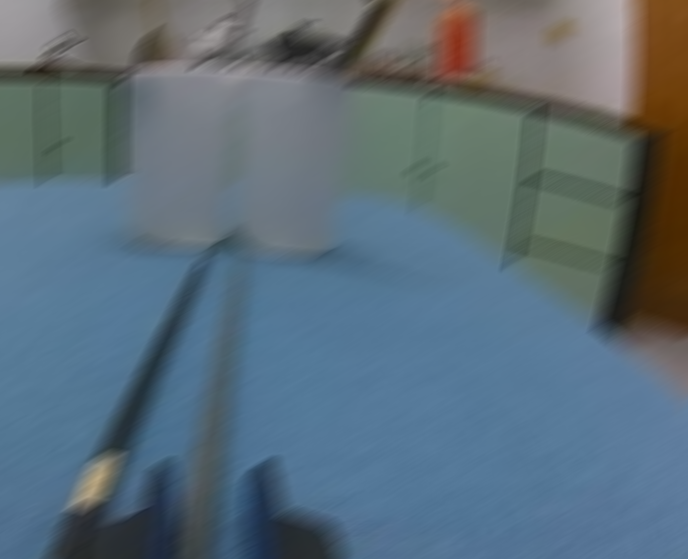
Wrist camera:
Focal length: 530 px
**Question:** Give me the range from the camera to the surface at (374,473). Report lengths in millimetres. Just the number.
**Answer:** 141

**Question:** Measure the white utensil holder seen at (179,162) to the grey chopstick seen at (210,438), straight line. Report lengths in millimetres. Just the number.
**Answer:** 233

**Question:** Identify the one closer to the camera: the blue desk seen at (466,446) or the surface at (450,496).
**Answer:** surface at (450,496)

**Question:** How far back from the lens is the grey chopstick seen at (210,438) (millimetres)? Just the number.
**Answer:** 139

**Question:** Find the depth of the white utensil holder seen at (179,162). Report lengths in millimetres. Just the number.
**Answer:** 325

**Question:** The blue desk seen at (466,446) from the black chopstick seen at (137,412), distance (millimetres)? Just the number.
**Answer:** 104

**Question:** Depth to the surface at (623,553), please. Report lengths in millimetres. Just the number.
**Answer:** 120

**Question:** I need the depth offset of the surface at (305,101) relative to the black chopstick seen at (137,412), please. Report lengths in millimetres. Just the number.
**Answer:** 182

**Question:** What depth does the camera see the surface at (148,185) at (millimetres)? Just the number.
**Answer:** 328

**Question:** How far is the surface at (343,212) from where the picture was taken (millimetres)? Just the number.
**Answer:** 529

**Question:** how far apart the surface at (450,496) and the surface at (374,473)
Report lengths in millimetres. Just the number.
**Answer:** 23

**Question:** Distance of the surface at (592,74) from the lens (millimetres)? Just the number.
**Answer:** 2013

